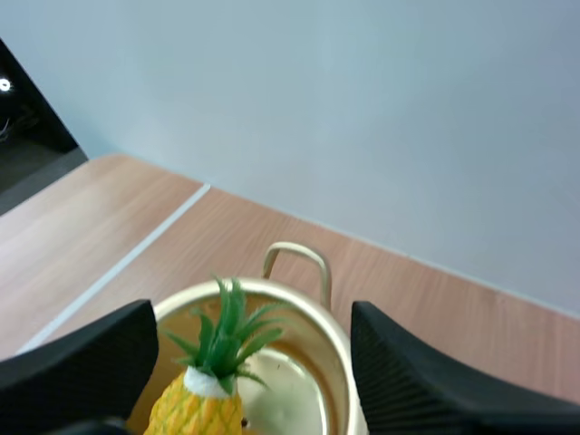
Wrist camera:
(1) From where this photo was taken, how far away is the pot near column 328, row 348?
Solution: 223 millimetres
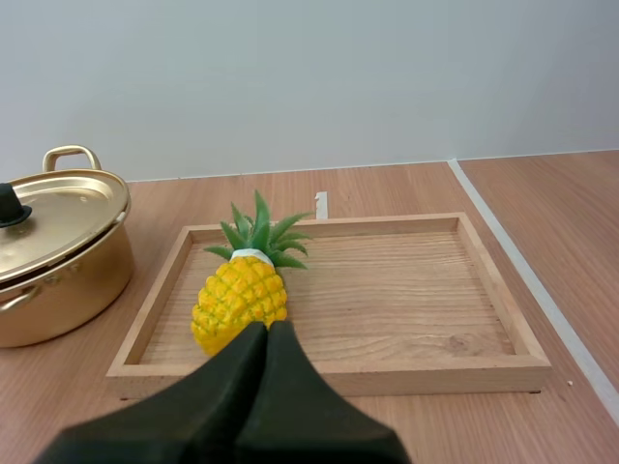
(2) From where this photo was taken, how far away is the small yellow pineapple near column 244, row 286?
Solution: 218 millimetres
